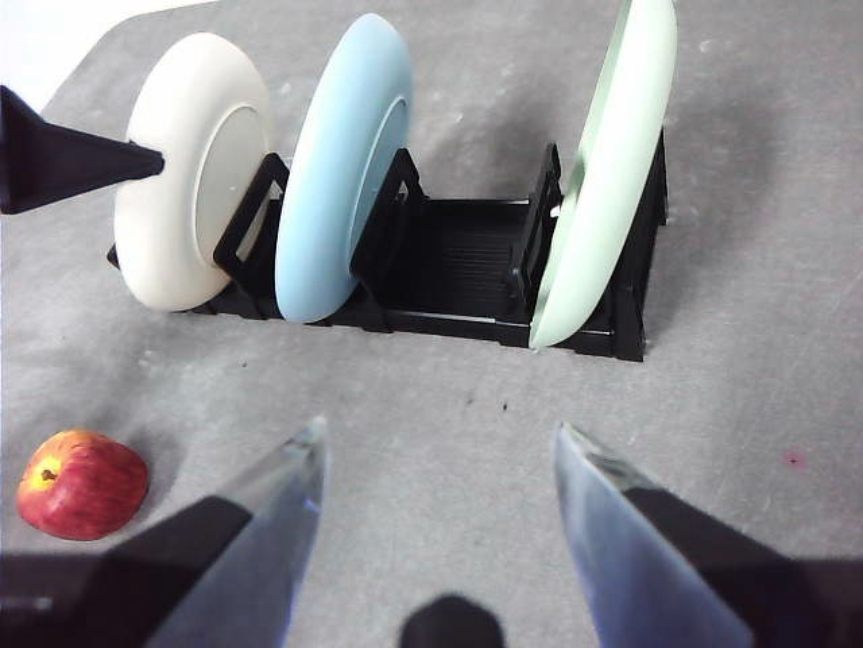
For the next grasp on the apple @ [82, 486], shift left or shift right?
Left
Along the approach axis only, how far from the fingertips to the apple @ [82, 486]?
21.4 cm
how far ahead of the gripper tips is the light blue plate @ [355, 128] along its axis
21.3 cm
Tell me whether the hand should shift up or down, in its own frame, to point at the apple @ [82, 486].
Down
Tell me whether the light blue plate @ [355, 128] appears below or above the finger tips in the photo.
Above
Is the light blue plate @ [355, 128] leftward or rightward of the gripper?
Left
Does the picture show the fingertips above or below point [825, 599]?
Above
